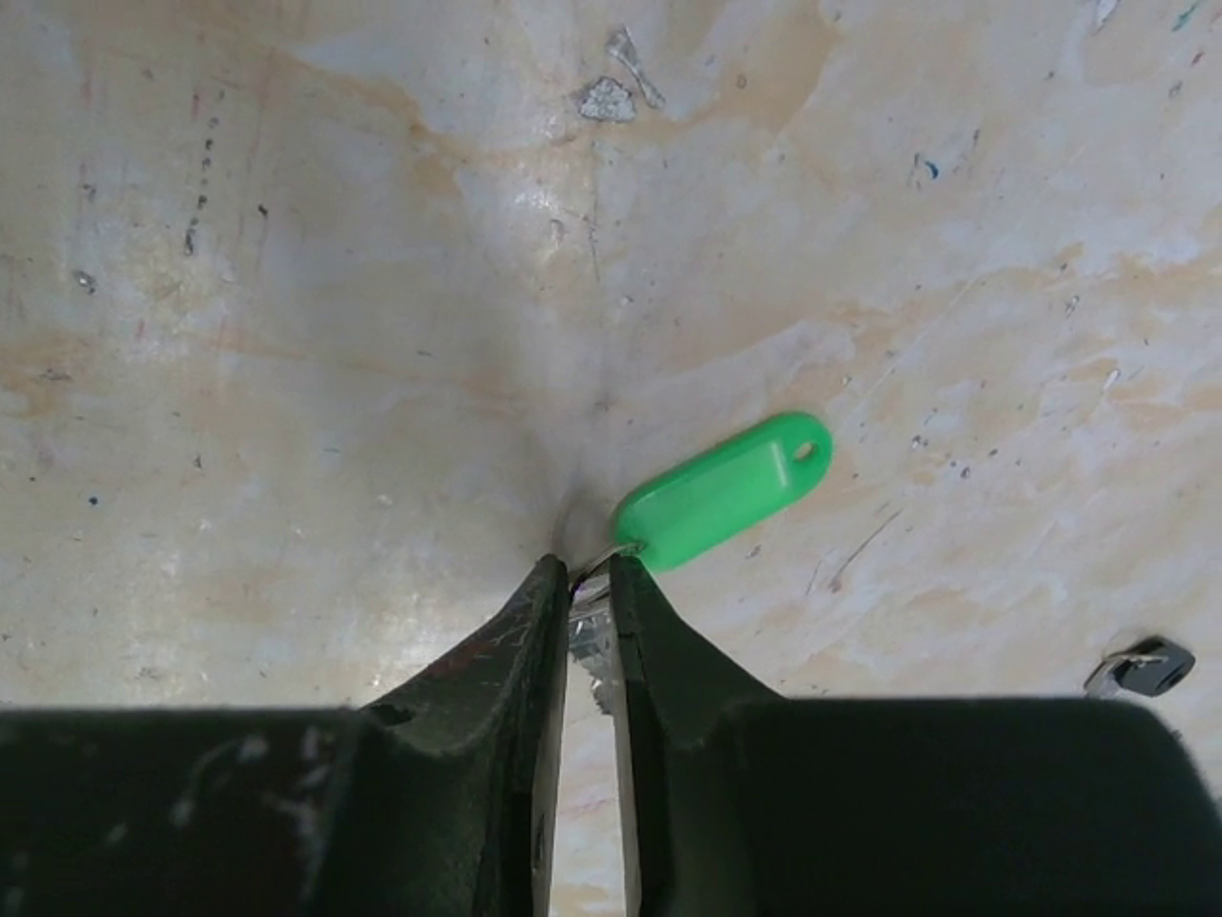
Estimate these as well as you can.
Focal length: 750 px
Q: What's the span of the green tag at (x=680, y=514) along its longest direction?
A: Measured end to end, the green tag at (x=680, y=514) is approximately 0.05 m.
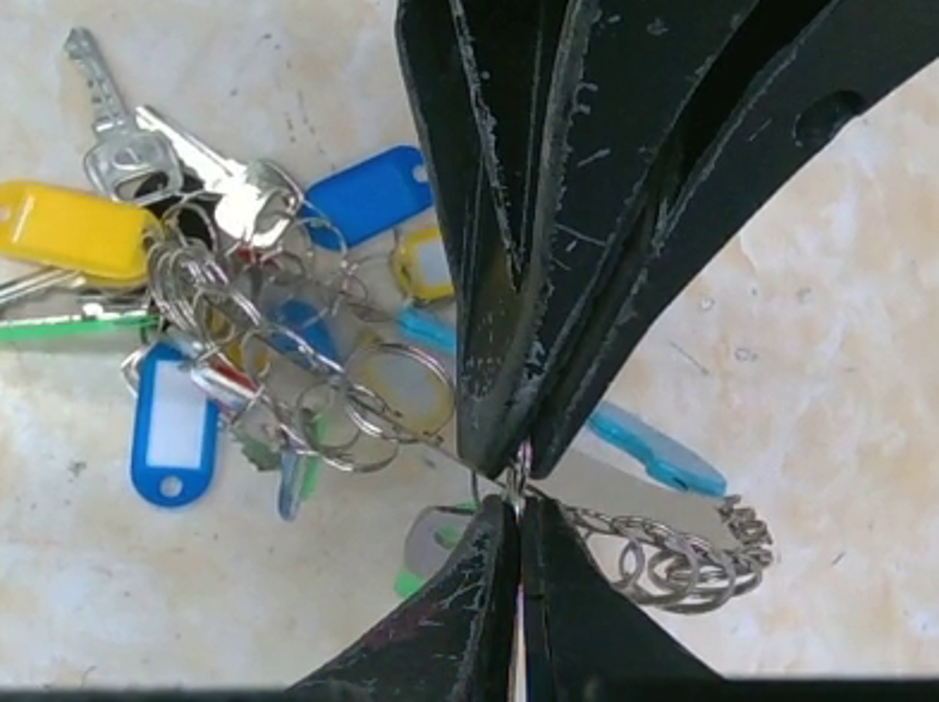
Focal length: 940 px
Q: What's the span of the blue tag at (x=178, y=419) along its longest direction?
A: Measured end to end, the blue tag at (x=178, y=419) is approximately 0.04 m.
